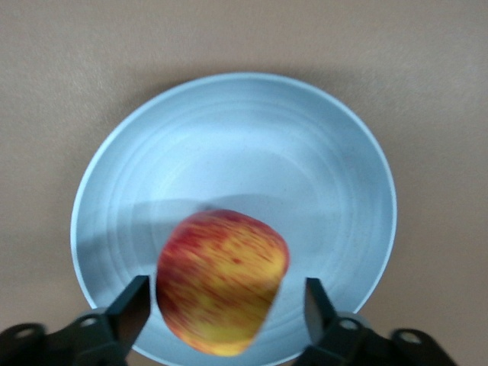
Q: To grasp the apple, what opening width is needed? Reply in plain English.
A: roughly 62 mm
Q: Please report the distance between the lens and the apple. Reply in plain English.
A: Maybe 142 mm.
